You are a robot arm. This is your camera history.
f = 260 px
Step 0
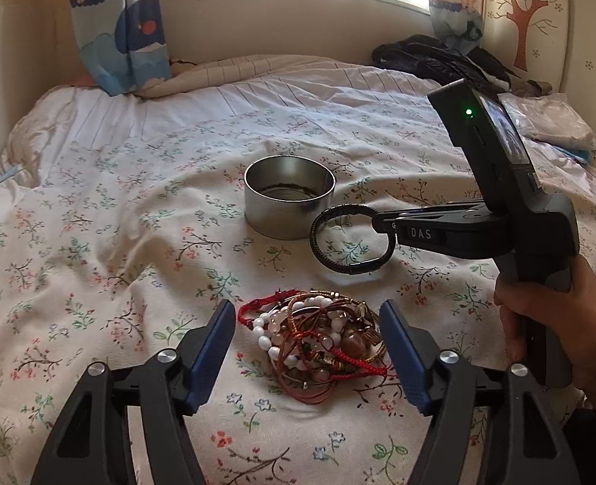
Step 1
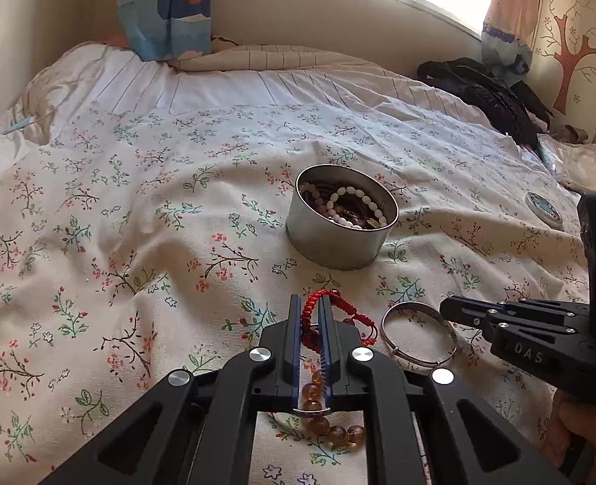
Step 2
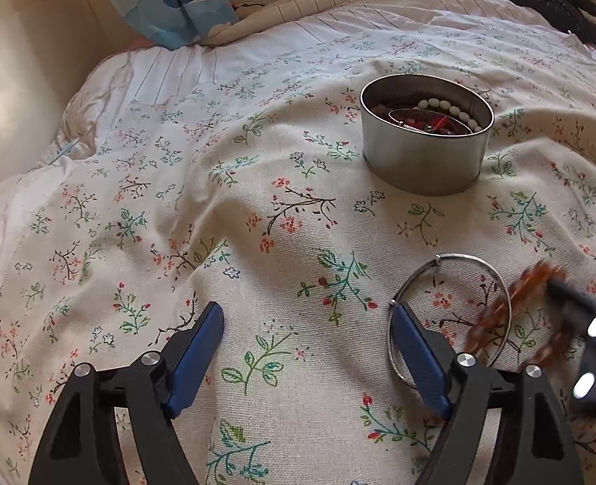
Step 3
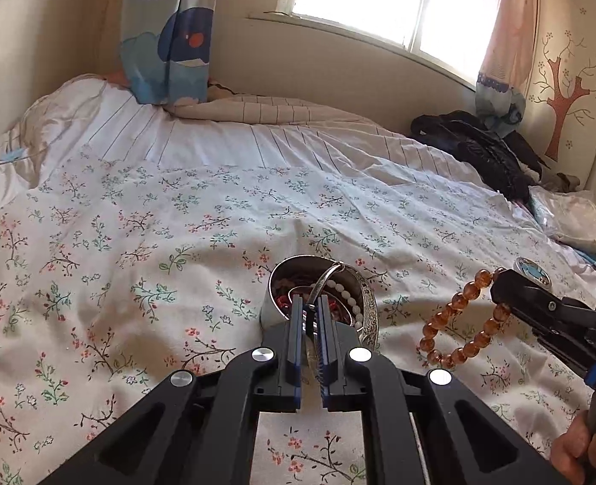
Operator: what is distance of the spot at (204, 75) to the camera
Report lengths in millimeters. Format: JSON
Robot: {"result_mm": 722}
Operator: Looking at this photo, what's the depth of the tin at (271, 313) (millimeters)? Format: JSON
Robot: {"result_mm": 213}
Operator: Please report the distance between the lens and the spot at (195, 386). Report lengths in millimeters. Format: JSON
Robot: {"result_mm": 67}
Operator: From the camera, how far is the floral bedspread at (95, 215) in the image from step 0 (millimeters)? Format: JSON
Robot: {"result_mm": 280}
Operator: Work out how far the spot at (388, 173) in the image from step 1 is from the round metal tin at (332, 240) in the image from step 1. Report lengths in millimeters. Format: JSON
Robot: {"result_mm": 153}
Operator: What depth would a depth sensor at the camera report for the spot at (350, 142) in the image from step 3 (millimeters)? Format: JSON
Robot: {"result_mm": 748}
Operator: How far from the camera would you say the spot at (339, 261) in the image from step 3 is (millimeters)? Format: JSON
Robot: {"result_mm": 314}
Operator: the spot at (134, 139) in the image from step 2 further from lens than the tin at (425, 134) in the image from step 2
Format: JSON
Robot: {"result": true}
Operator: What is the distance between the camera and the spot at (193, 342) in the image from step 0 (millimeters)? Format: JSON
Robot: {"result_mm": 87}
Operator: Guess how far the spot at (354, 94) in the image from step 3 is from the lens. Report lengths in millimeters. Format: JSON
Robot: {"result_mm": 981}
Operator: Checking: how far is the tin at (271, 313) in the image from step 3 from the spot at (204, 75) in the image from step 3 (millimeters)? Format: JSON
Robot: {"result_mm": 858}
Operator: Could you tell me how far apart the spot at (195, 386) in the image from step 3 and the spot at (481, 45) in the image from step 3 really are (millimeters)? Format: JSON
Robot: {"result_mm": 1773}
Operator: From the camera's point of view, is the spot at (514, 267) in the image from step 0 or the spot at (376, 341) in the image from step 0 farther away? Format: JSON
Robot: {"result": "spot at (376, 341) in the image from step 0"}
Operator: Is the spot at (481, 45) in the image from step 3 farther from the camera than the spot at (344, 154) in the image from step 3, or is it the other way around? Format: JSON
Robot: {"result": "spot at (481, 45) in the image from step 3"}
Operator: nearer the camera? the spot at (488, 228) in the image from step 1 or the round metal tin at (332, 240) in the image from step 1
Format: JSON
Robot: {"result": "round metal tin at (332, 240) in the image from step 1"}
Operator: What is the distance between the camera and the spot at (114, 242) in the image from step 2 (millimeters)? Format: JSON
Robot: {"result_mm": 202}
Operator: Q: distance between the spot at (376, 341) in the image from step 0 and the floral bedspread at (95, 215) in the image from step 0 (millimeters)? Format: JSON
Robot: {"result_mm": 367}
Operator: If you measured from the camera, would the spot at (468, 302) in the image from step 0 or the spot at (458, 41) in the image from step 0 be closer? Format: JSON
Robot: {"result": "spot at (468, 302) in the image from step 0"}
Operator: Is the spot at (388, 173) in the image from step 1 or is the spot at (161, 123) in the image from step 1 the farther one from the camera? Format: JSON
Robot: {"result": "spot at (161, 123) in the image from step 1"}
